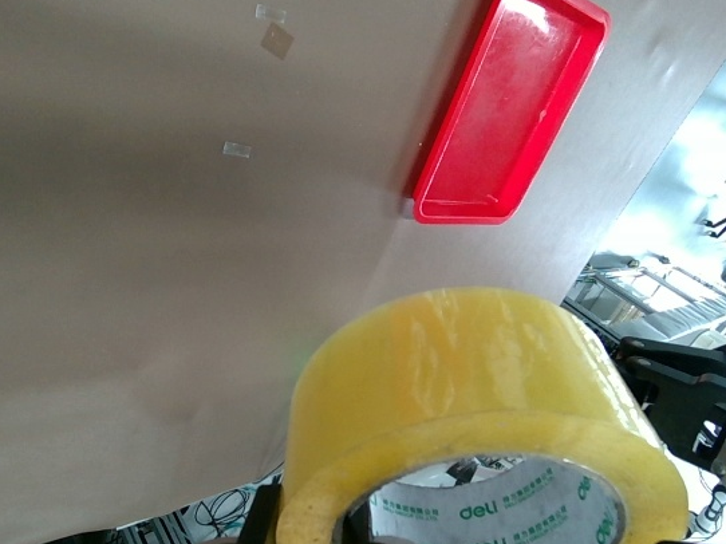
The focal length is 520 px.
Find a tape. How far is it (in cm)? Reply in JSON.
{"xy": [468, 412], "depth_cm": 11.0}
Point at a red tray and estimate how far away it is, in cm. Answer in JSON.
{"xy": [539, 43], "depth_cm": 73.2}
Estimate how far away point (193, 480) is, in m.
0.879
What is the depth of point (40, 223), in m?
0.472
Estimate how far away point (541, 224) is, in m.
1.083
